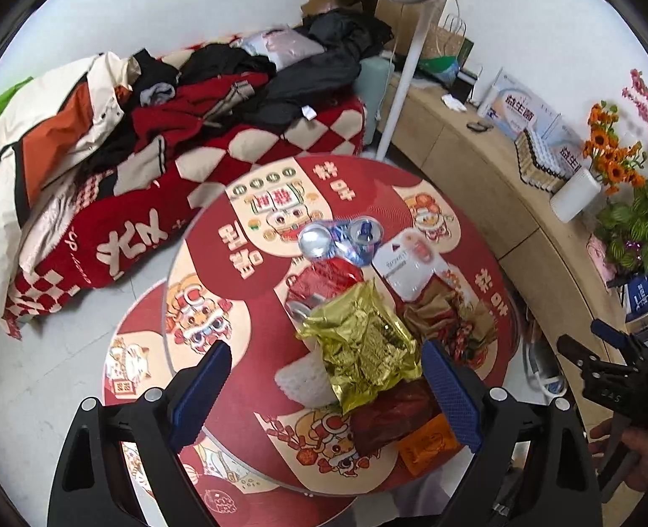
> Estimate the true distance between the curved wooden counter at pixel (494, 190) and the round red table at pixel (249, 276). Report lengths in m. A rough figure will do. Reply in plain English.
Straight line: 0.74 m.
> Looking at this photo, is the dark red wrapper at pixel (393, 414) farther from the camera than the surface at (503, 299)?
no
> The crumpled gold foil bag at pixel (363, 343) and the crushed blue can at pixel (343, 239): which is further from the camera? Reply in plain English.
My answer is the crushed blue can.
> hey which is further back, the orange packet at pixel (426, 444) or the curved wooden counter at pixel (494, 190)
Reply in plain English.
Probably the curved wooden counter.
> Estimate how far from the lens the white blister card at pixel (406, 259) is. Report lengths in m. A rough figure will do. Reply in plain English.
0.40 m from the camera.
> From this vantage point, how far off is the white foam sleeve at pixel (300, 378), in m? A rough figure will do. Reply in plain English.
It's roughly 0.26 m from the lens.
> So how far away from us is the round red table at pixel (249, 276) in this picture, in m? A rough figure will do. Reply in plain English.
Estimated at 0.36 m.
